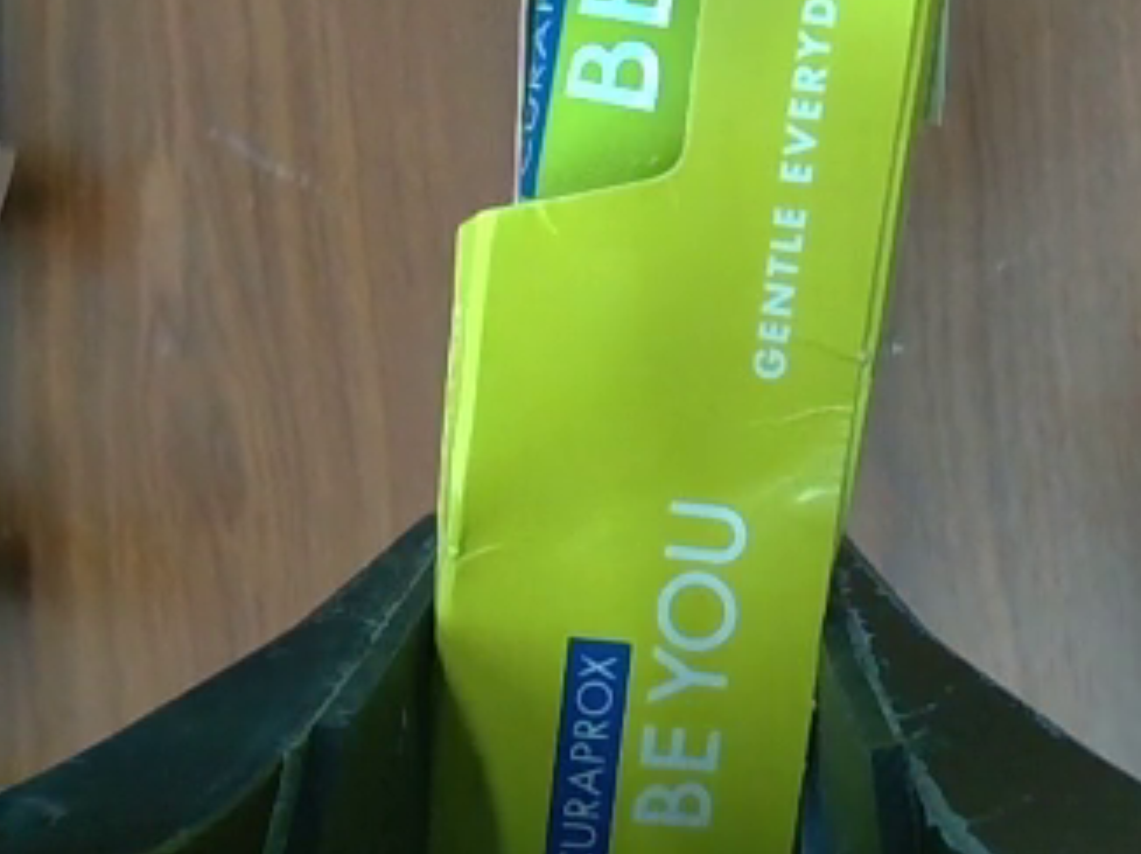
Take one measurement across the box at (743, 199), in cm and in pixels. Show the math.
Physical size ≈ 3.2 cm
Endpoints: (522, 163), (898, 225)
Size in the image = √((898 − 522)² + (225 − 163)²) = 381 px
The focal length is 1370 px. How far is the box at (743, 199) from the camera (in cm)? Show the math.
Distance = focal length × physical size ÷ size in the image = 1370 × 3.2 ÷ 381 = 11.5 cm
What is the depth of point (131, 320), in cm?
41.3
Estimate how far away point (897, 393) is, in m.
0.311
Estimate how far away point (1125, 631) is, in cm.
29.1
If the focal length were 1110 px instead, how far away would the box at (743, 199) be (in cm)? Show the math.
Distance = focal length × physical size ÷ size in the image = 1110 × 3.2 ÷ 381 = 9.3 cm
